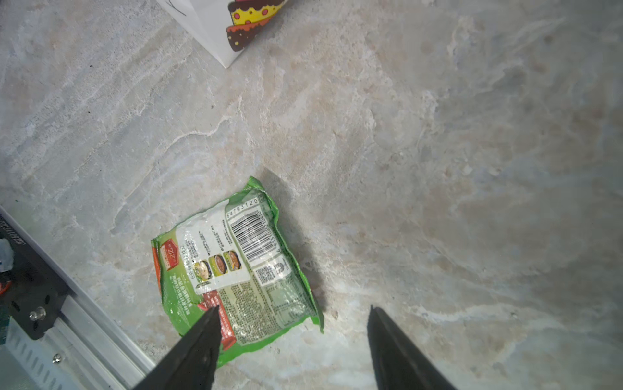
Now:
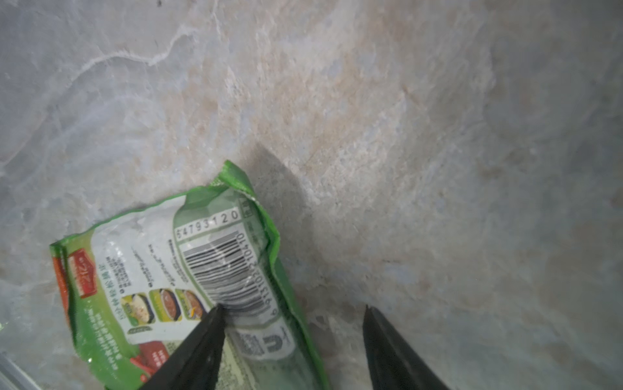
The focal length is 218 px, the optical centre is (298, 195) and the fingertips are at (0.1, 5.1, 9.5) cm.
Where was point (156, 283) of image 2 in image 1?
[212, 252]
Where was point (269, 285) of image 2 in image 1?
[275, 236]
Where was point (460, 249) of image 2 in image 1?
[377, 210]
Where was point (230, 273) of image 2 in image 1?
[254, 231]
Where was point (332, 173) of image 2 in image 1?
[304, 178]
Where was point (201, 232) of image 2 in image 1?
[240, 211]
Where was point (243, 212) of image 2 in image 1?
[260, 200]
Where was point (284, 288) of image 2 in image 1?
[283, 241]
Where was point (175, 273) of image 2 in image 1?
[225, 239]
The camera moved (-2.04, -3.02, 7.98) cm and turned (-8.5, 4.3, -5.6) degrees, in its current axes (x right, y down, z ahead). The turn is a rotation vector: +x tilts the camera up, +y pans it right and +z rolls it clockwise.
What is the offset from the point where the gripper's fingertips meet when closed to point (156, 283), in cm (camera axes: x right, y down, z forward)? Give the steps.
Same point in image 1: (212, 252)
Lens distortion: small
With the camera's turn undone = (212, 252) rotated by (8.5, -4.3, 5.6) degrees = (191, 210)
Disparity in y = 210 - 283 = -73 px
Pixels from centre = 210 - 195 = 15 px
Depth = (focal length * move down - pixels from centre * move ahead) / disparity = (218 * (-3.02) - 15 * 7.98) / (-73) = (-658.36 - 119.7) / (-73) = -778.06 / (-73) = 10.7 cm
Right of the camera ≈ -6.9 cm
Down from the camera ≈ 4.0 cm
Offset = (right, down, depth) - fingertips = (-6.9, 4.0, 10.7) - (0.1, 5.1, 9.5) = (-7.0, -1.1, 1.2) cm
If I closed now, would that point be between the fingertips? no
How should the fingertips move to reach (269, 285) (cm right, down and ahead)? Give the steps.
Same point in image 1: (275, 236)
Lens distortion: small
With the camera's turn undone = (275, 236) rotated by (8.5, -4.3, 5.6) degrees = (256, 200)
Disparity in y = 200 - 285 = -85 px
Pixels from centre = 200 - 195 = 5 px
Depth = (focal length * move down - pixels from centre * move ahead) / disparity = (218 * (-3.02) - 5 * 7.98) / (-85) = (-658.36 - 39.9) / (-85) = -698.26 / (-85) = 8.2 cm
Right of the camera ≈ -1.1 cm
Down from the camera ≈ 3.2 cm
Offset = (right, down, depth) - fingertips = (-1.1, 3.2, 8.2) - (0.1, 5.1, 9.5) = (-1.2, -1.9, -1.3) cm
If I closed now, would that point be between the fingertips? no
